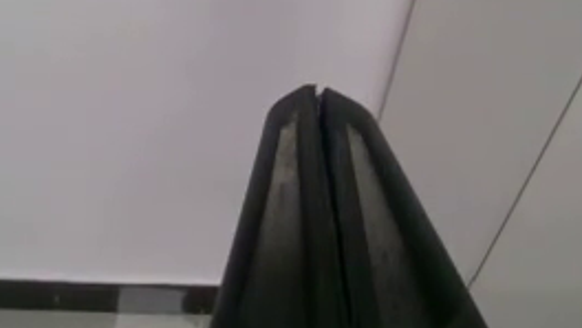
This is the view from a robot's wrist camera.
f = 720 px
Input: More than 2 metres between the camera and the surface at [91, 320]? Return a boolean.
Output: False
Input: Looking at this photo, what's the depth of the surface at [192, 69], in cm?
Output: Approximately 72.3 centimetres.
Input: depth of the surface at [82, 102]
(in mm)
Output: Approximately 747 millimetres.
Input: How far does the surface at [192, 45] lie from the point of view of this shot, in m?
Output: Approximately 0.701 metres.
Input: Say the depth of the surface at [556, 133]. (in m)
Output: Approximately 0.411 metres.
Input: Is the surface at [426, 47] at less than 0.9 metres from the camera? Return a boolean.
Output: True
